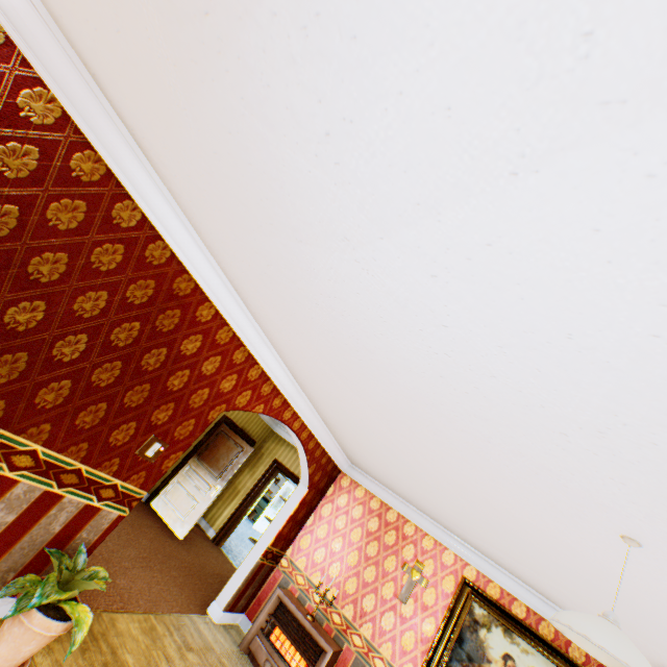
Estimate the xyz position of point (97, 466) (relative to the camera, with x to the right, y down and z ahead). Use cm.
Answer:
(-209, 118, 295)

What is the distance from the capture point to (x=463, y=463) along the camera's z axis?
288cm

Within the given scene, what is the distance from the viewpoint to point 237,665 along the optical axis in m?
4.58

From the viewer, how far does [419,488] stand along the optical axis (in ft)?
15.1

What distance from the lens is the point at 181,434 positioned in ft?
11.6

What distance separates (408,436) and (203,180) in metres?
2.76

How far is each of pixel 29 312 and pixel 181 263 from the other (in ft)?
3.60

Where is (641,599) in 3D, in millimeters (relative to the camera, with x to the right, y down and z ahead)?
(2440, 2110, 2643)

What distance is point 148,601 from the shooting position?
4355 mm

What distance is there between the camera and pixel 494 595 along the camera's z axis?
16.3 feet

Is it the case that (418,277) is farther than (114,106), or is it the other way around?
(114,106)

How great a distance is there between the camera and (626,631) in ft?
11.4

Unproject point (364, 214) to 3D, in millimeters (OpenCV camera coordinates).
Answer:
(133, -517, 1445)

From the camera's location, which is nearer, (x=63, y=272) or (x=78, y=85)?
(x=78, y=85)

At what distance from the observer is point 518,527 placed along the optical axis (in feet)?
10.6

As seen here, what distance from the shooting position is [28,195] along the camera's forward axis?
2.07m

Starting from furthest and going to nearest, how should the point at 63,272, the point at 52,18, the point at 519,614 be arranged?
the point at 519,614 → the point at 63,272 → the point at 52,18

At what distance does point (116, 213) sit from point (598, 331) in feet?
9.71

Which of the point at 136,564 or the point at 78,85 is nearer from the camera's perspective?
the point at 78,85

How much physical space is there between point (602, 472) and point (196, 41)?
274 centimetres

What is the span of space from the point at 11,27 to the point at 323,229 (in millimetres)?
2006

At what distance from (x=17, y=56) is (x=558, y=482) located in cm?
403

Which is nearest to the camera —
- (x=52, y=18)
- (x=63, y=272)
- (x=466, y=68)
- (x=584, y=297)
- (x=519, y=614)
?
(x=466, y=68)
